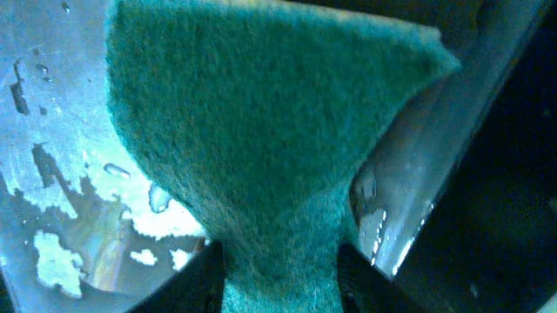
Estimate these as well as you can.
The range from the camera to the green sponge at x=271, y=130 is 7.5 cm.
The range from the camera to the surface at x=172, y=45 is 7.1 cm.
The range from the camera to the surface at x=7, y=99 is 8.8 cm.
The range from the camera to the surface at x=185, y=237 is 11.4 cm.
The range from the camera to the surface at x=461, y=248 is 10.1 cm.
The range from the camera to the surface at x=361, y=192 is 10.3 cm.
